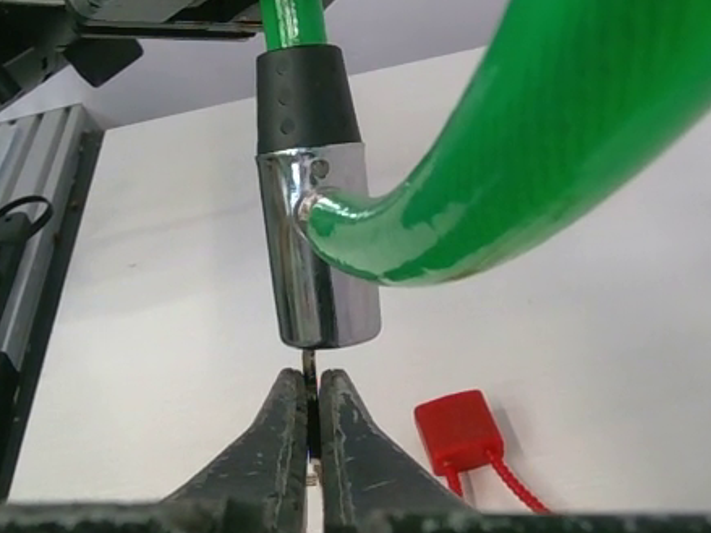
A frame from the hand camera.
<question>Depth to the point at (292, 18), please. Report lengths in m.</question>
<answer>0.129</answer>
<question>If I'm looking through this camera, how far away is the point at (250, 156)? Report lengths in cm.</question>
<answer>57.2</answer>
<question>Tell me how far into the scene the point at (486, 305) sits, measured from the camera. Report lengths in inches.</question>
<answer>15.7</answer>
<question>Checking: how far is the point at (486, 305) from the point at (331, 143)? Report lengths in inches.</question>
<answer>11.3</answer>
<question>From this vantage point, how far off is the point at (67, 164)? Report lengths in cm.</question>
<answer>61.9</answer>
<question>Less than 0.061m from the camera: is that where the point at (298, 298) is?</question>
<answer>no</answer>
